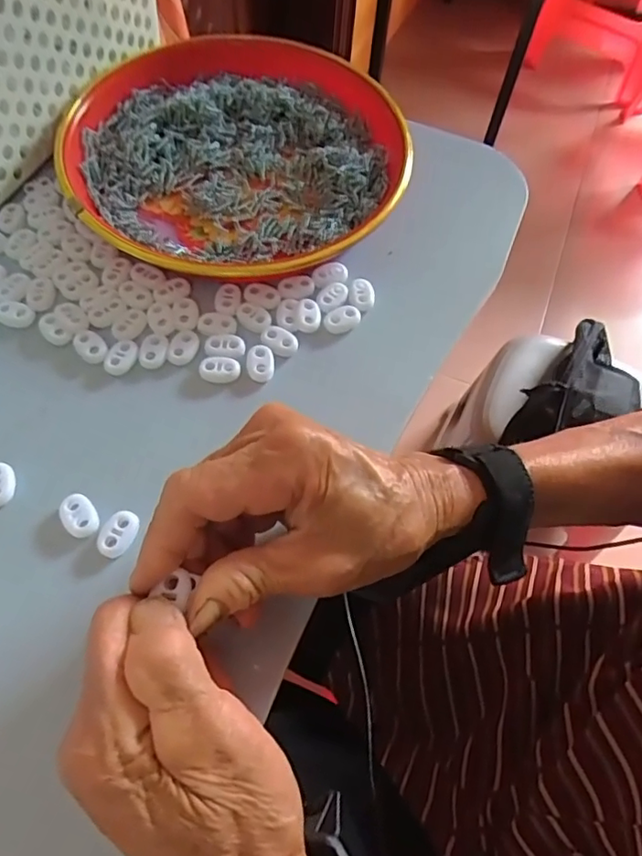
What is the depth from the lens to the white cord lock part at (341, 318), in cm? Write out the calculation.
Edge pixels: (322, 320), (360, 320)
Real size across the view ~ 2.2 cm
Size in pixels = 360 - 322 = 38 px
Focal length ~ 560 px
Distance from the camera = focal length * real size / size in pixels = 560 * 2.2 / 38 = 32.4 cm
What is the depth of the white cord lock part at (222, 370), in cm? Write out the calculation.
Edge pixels: (198, 369), (240, 371)
Real size across the view ~ 2.3 cm
Size in pixels = sqrt((240 - 198)**2 + (371 - 369)**2) = 42 px
Distance from the camera = focal length * real size / size in pixels = 560 * 2.3 / 42 = 30.7 cm
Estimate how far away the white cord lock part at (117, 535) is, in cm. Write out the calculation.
Edge pixels: (136, 514), (101, 554)
Real size across the view ~ 2.5 cm
Size in pixels = sqrt((136 - 101)**2 + (554 - 514)**2) = 53 px
Distance from the camera = focal length * real size / size in pixels = 560 * 2.5 / 53 = 26.4 cm
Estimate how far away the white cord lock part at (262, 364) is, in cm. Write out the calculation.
Edge pixels: (260, 344), (260, 383)
Real size across the view ~ 2.2 cm
Size in pixels = 383 - 344 = 39 px
Distance from the camera = focal length * real size / size in pixels = 560 * 2.2 / 39 = 31.6 cm
